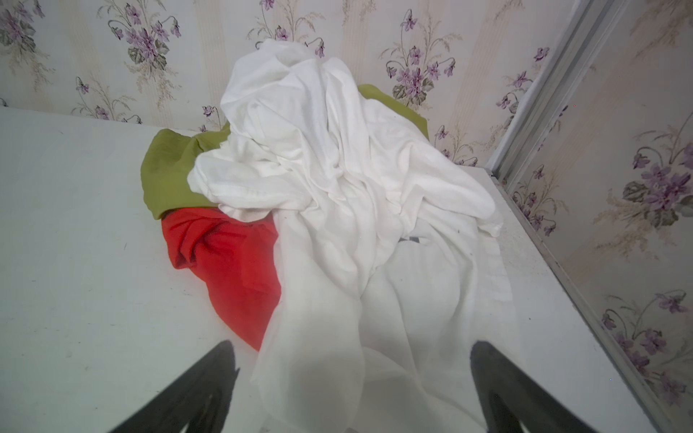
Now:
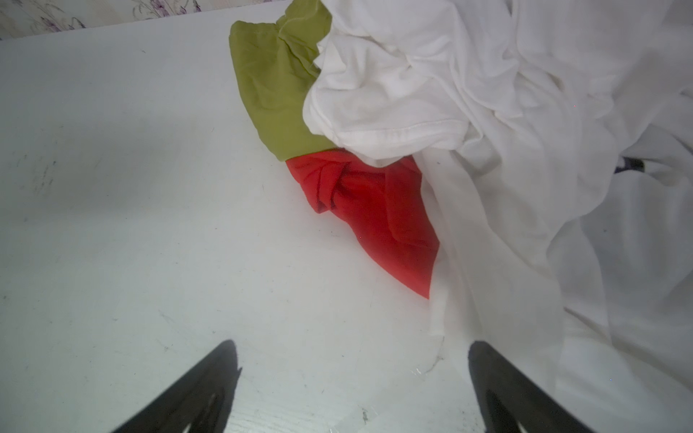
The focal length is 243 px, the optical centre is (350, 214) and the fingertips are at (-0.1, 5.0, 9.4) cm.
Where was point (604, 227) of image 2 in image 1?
[401, 277]
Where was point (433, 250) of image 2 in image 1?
[276, 297]
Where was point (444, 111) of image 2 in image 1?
[294, 186]
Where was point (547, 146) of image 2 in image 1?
[358, 217]
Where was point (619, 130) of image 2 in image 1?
[406, 221]
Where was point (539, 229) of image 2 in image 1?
[350, 267]
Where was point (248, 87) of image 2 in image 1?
[152, 162]
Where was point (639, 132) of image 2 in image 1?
[414, 222]
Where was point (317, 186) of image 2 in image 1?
[181, 237]
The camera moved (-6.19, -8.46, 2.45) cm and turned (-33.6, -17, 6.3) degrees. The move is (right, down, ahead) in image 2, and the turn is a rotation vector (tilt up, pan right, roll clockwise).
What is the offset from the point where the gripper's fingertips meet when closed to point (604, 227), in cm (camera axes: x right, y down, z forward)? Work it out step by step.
In image 1: (401, 277)
Lens distortion: small
Corrected for the turn = (401, 277) rotated by (33.6, 17, -6.3) degrees = (488, 116)
Shift in x = 488 - 604 = -116 px
Pixels from centre = 488 - 350 = 138 px
Depth = (focal length * move right - pixels from centre * move ahead) / shift = (243 * (-6.19) - 138 * 2.45) / (-116) = (-1504.17 - 338.1) / (-116) = -1842.27 / (-116) = 15.9 cm
Right of the camera = (x - centre x) * depth / focal length = (604 - 350) * 15.9 / 243 = 16.6 cm
Down from the camera = (y - centre y) * depth / focal length = (227 - 214) * 15.9 / 243 = 0.9 cm
Offset = (right, down, depth) - fingertips = (16.6, 0.9, 15.9) - (-0.1, 5.0, 9.4) = (16.7, -4.1, 6.5) cm
Between the fingers? no
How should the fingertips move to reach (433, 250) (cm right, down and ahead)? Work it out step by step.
In image 1: (276, 297)
Lens distortion: small
Corrected for the turn = (276, 297) rotated by (33.6, 17, -6.3) degrees = (354, 152)
Shift in y = 152 - 250 = -98 px
Pixels from centre = 152 - 214 = -62 px
Depth = (focal length * move down - pixels from centre * move ahead) / shift = (243 * (-8.46) - (-62) * 2.45) / (-98) = (-2055.78 - (-151.9)) / (-98) = -1903.88 / (-98) = 19.4 cm
Right of the camera: about 6.7 cm
Down from the camera: about 2.7 cm
Offset = (right, down, depth) - fingertips = (6.7, 2.7, 19.4) - (-0.1, 5.0, 9.4) = (6.8, -2.3, 10.0) cm
Between the fingers? no
